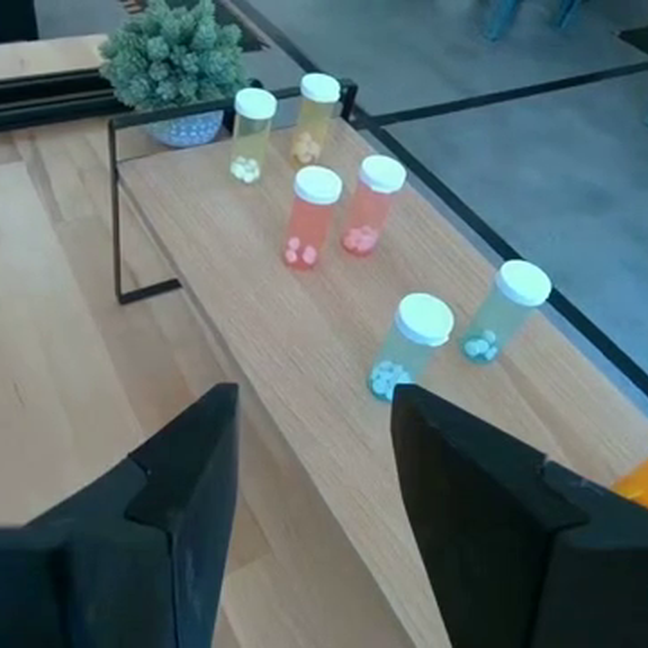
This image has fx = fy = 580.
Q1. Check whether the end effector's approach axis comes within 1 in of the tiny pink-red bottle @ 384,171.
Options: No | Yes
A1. No

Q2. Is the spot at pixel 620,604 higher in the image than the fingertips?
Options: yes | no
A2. no

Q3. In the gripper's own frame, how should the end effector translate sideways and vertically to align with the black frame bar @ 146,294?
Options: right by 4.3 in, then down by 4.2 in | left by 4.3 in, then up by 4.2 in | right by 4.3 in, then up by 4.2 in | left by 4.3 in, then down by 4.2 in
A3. left by 4.3 in, then down by 4.2 in

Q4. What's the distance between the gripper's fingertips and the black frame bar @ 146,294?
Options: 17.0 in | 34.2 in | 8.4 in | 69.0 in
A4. 17.0 in

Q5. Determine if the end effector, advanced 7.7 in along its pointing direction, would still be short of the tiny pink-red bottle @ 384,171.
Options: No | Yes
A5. Yes

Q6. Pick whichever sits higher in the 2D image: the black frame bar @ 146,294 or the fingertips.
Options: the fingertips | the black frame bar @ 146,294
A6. the black frame bar @ 146,294

